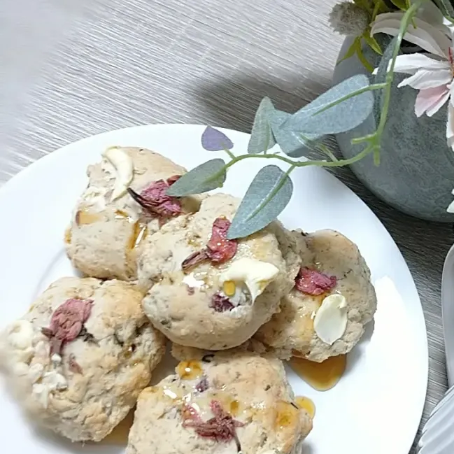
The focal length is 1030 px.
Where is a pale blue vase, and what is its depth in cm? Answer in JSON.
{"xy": [406, 152], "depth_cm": 39.3}
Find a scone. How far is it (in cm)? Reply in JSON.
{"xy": [216, 434], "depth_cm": 35.8}
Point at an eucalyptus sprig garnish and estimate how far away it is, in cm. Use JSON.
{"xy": [302, 138], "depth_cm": 37.7}
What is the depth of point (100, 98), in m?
0.448
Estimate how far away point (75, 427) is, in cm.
35.8
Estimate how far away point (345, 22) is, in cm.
38.6
